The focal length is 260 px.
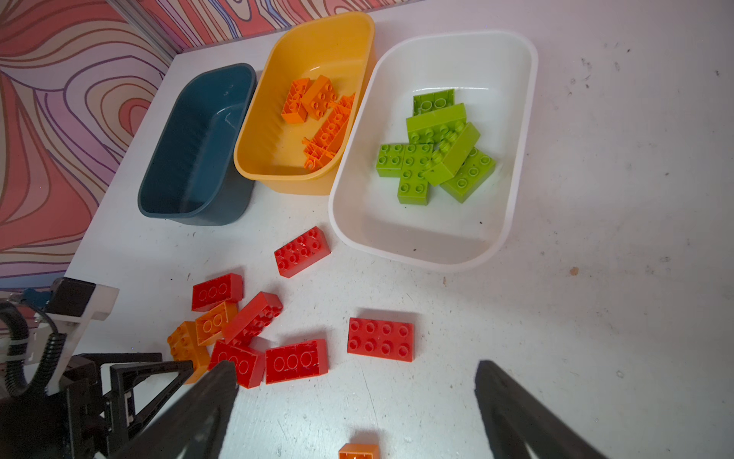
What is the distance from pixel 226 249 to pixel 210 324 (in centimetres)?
10.1

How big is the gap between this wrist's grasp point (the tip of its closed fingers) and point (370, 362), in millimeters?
185

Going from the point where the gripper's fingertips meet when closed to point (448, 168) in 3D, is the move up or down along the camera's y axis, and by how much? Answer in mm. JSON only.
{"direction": "up", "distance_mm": 105}

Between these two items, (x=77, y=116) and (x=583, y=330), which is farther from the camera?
(x=77, y=116)

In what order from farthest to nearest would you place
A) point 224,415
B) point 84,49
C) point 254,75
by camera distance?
point 84,49, point 254,75, point 224,415

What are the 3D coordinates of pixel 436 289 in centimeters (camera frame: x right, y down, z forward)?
(8.5, 5.9, 26.2)

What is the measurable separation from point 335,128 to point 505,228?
0.24 meters

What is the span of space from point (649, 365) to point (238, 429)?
1.247 ft

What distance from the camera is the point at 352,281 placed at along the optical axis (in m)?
0.29

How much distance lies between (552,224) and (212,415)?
0.29 meters

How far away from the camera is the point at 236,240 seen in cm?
37.5

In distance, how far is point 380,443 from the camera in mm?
236

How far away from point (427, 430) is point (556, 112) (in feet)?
1.08

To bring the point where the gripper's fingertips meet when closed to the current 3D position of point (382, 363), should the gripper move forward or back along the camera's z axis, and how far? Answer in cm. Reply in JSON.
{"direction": "forward", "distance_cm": 16.3}

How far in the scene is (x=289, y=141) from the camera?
0.40m

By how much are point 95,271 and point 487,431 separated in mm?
639

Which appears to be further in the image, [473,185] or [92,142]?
[92,142]

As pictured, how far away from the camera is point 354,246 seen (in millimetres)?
237

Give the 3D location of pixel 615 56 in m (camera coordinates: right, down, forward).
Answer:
(0.285, -0.174, 0.279)

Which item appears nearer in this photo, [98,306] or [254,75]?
[98,306]

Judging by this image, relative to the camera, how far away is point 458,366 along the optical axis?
0.23m

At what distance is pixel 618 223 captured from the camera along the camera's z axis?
0.23 meters

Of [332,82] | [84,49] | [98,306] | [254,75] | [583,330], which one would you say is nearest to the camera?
[583,330]

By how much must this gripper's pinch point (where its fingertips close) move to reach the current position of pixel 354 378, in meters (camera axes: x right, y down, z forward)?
(0.003, 0.093, 0.167)

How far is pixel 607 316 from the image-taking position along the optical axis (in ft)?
0.70

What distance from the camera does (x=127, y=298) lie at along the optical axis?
0.41 metres

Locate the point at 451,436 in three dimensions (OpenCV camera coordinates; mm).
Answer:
(85, 168, 221)
